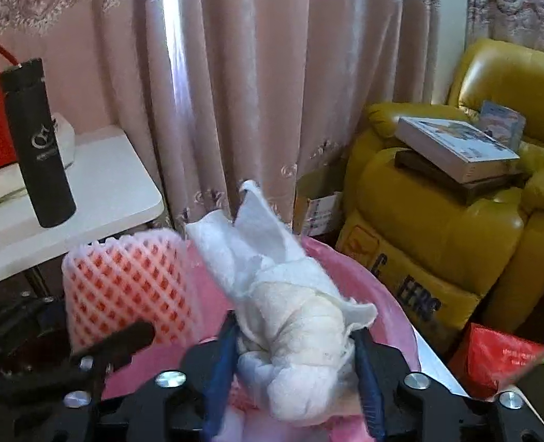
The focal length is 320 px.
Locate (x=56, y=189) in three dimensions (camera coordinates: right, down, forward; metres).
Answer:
(-0.299, -0.048, 0.368)

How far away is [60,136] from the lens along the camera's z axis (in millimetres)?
643

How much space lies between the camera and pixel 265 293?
3.99 inches

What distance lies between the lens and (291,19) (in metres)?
0.884

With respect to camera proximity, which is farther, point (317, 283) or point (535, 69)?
point (535, 69)

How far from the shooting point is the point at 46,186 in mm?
353

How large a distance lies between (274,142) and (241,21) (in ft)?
1.456

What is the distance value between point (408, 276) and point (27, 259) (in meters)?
0.969

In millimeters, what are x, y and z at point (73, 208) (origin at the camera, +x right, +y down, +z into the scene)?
(-293, -22, 406)

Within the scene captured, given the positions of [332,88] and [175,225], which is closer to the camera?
[175,225]

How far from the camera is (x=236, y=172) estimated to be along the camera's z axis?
40.86 inches

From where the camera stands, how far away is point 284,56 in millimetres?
949

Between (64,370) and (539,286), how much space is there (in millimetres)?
999

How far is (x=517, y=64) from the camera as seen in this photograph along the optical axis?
3.161 ft

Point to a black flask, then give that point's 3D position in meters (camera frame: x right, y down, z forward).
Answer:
(37, 143), at (-0.303, -0.105, 0.320)

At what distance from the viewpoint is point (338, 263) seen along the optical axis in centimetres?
26.6

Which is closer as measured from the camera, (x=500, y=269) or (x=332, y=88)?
(x=500, y=269)

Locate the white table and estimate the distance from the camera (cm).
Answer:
(106, 200), 44.0 cm

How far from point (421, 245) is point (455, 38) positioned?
3.899ft
